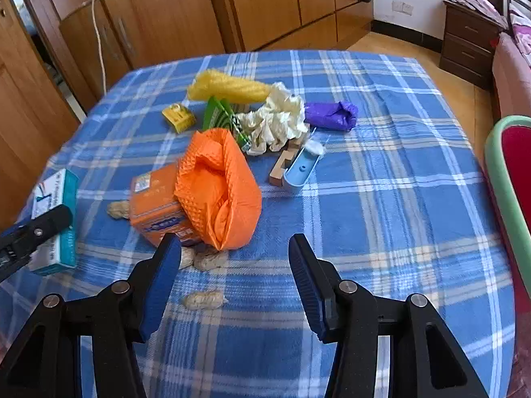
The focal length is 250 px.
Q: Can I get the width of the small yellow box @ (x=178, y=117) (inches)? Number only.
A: 1.2
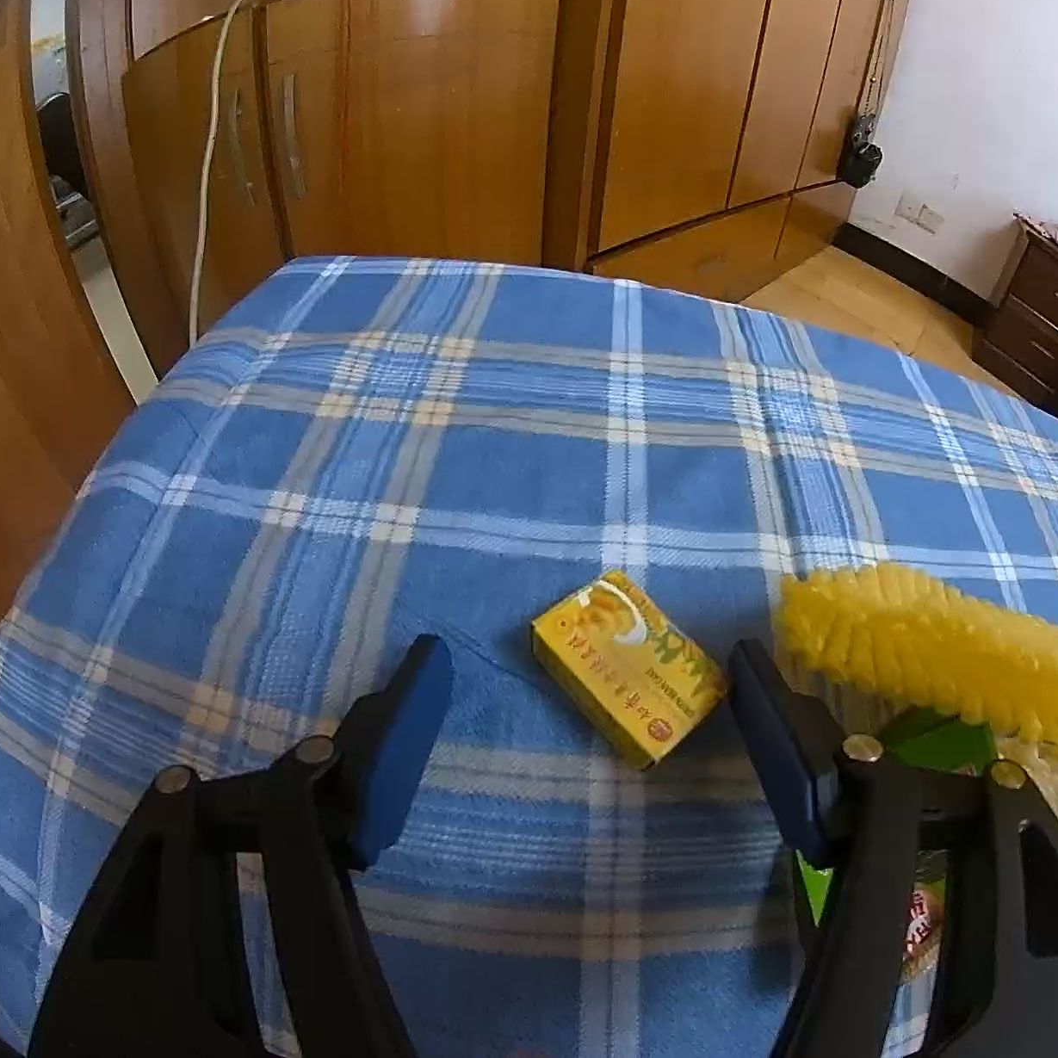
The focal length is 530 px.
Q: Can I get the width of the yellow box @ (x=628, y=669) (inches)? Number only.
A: 1.1
